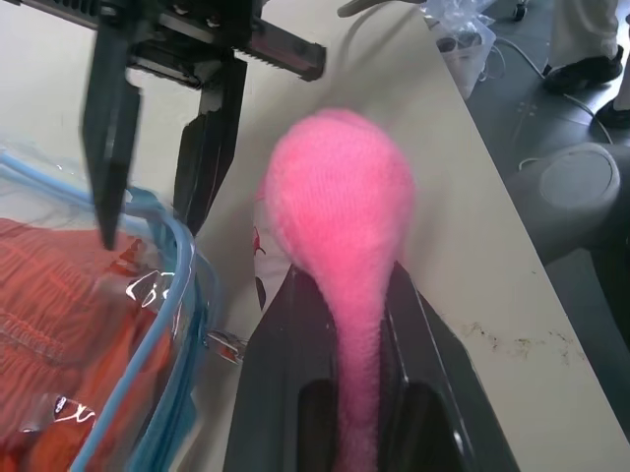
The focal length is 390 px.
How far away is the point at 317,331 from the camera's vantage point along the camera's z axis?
0.061 metres

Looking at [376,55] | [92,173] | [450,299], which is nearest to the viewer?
[92,173]

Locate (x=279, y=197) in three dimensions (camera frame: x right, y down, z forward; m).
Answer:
(-0.007, -0.008, 0.078)

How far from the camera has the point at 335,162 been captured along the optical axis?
0.077 meters

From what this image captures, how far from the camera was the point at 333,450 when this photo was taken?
0.061 meters

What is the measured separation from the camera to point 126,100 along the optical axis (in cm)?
11.6

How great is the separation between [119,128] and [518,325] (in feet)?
0.529

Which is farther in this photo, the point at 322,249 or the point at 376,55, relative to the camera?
the point at 376,55

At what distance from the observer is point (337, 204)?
7.2 cm

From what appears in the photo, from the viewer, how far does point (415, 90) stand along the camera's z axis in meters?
0.246

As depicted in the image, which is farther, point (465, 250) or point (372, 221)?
point (465, 250)

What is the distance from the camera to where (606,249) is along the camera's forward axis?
33.6cm

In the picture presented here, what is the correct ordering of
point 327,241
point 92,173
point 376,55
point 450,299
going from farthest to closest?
1. point 376,55
2. point 450,299
3. point 92,173
4. point 327,241

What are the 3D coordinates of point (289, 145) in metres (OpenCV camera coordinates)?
(-0.005, -0.020, 0.084)

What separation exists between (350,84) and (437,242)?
5.23 inches

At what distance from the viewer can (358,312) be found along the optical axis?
0.214ft

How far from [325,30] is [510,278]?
0.235m

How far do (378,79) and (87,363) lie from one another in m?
0.229

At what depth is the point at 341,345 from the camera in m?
0.065

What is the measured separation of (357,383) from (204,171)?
0.115 m

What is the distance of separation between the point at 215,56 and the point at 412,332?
14.2 centimetres

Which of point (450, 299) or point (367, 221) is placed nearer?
point (367, 221)

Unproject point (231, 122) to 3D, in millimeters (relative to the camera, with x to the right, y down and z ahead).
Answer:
(-34, -48, 160)
